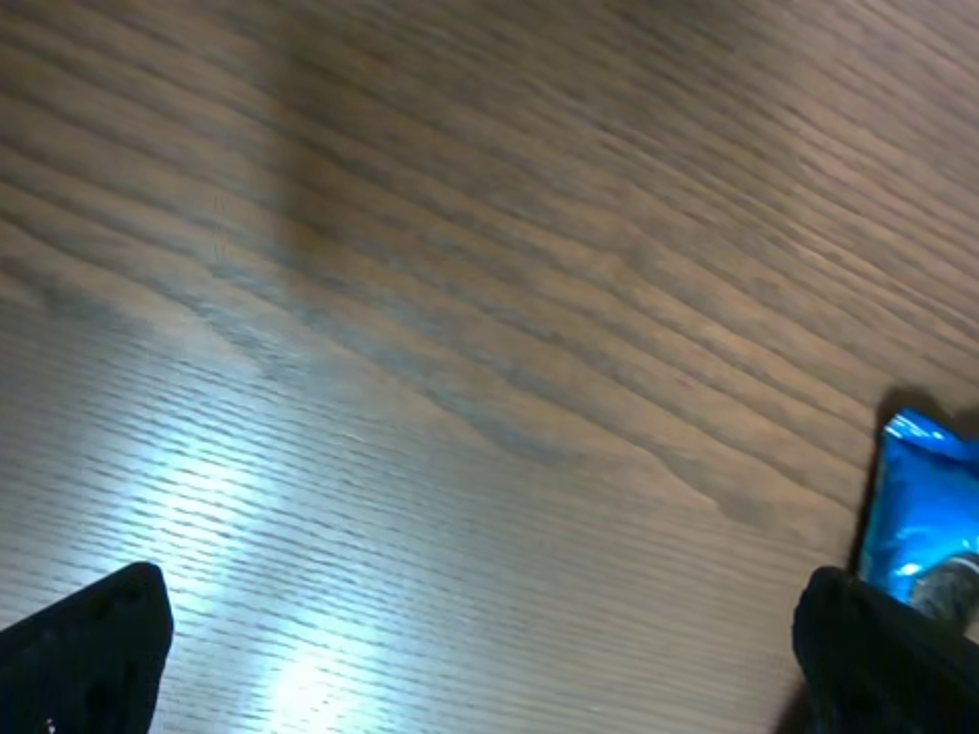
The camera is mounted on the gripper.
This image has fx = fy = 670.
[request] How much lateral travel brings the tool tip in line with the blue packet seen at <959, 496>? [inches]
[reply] 7 inches to the right
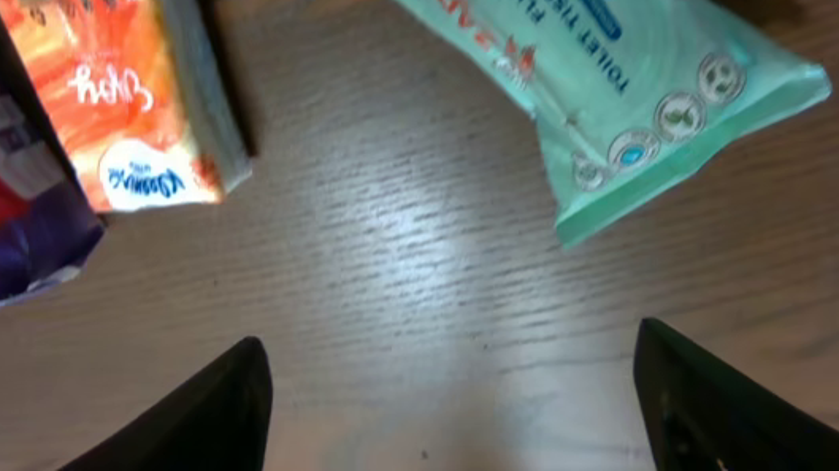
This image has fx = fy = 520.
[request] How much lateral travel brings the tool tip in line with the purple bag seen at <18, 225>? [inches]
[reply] 6 inches to the left
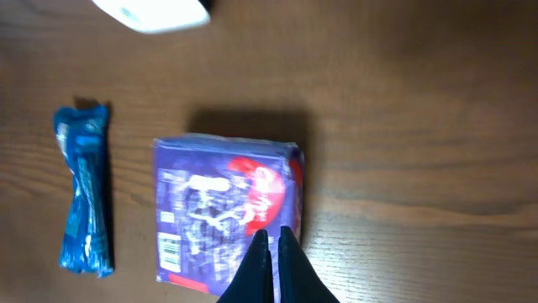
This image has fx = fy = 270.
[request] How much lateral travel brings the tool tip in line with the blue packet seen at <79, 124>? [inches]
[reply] 8 inches to the left
